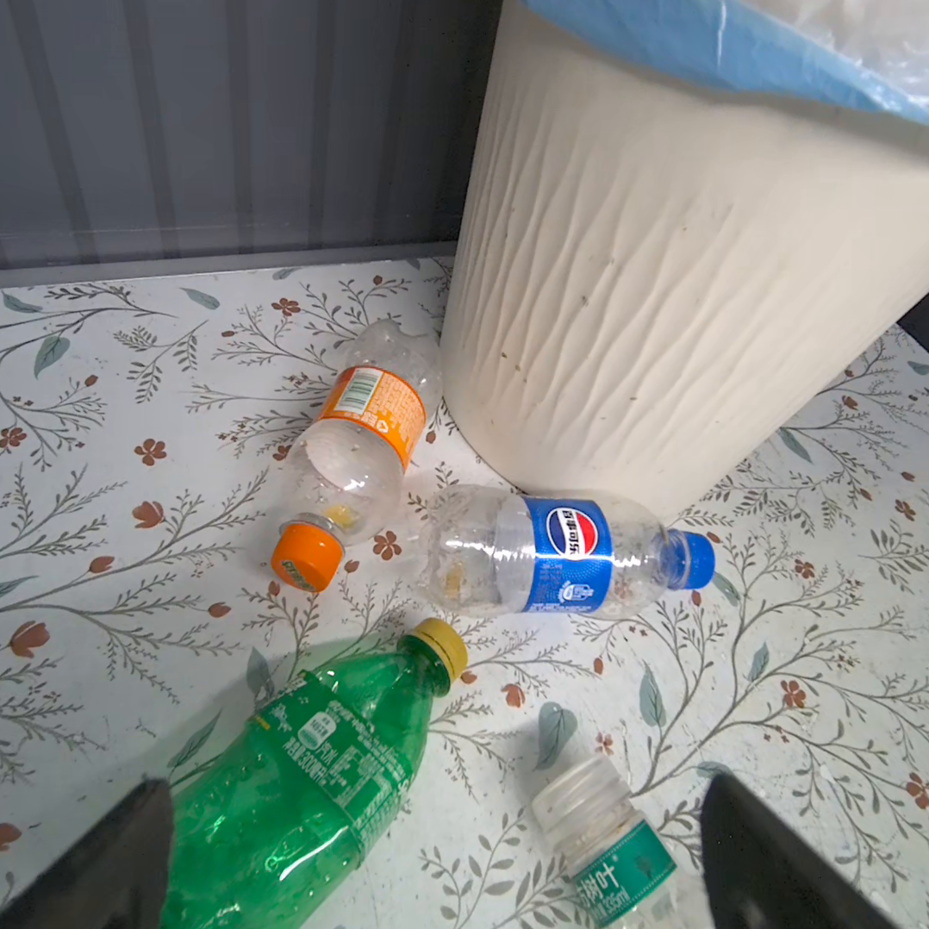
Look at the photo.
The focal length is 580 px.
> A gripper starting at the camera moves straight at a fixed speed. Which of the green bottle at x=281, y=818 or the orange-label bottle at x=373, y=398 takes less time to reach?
the green bottle
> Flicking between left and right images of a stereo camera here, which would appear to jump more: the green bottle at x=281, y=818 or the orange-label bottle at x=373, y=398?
the green bottle
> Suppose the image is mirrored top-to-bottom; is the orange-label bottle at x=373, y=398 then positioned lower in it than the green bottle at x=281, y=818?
yes
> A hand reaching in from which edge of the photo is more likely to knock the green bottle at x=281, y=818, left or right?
left
